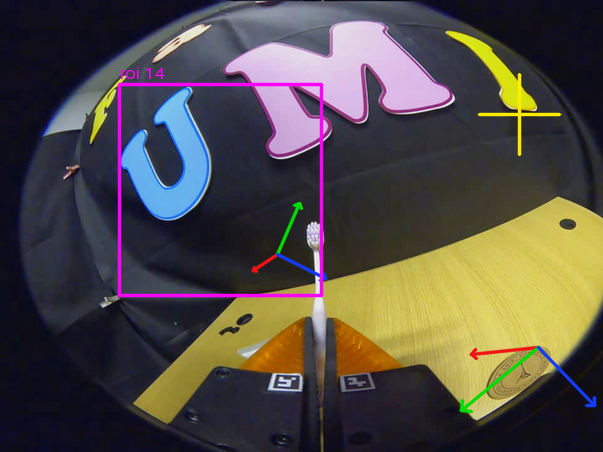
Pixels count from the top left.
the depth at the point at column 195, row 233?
0.438 m
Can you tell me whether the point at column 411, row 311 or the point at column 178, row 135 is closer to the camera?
The point at column 411, row 311
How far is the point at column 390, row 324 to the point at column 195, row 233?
0.459 m
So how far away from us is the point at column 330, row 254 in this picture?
0.429 m
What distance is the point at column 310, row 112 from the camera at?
0.282 m
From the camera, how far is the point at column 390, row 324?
0.256 m
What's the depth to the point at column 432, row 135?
0.262 m
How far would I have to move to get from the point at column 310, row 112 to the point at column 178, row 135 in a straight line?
0.276 m
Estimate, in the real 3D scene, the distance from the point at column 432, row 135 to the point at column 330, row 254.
0.343 m
